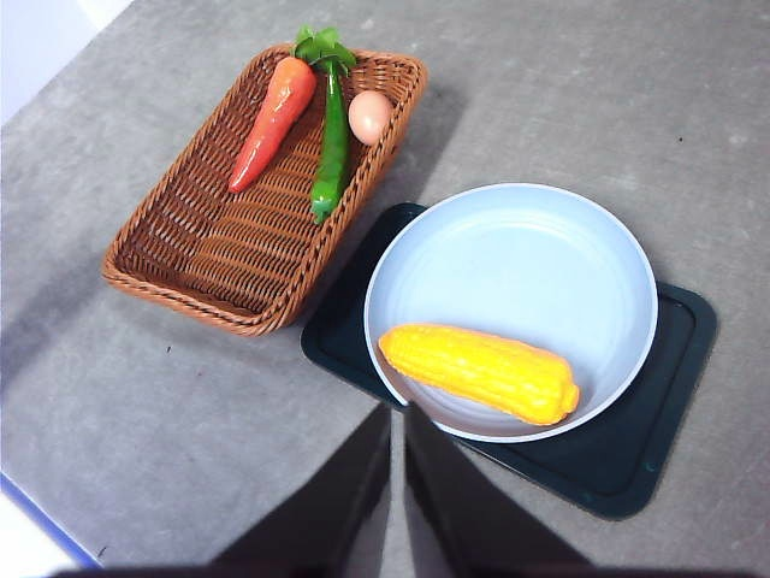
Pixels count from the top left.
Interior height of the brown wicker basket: 5.5 cm
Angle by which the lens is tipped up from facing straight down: 34 degrees
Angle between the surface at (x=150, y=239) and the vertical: 20 degrees
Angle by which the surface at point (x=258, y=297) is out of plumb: 87 degrees
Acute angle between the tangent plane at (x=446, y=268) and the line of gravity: 78 degrees
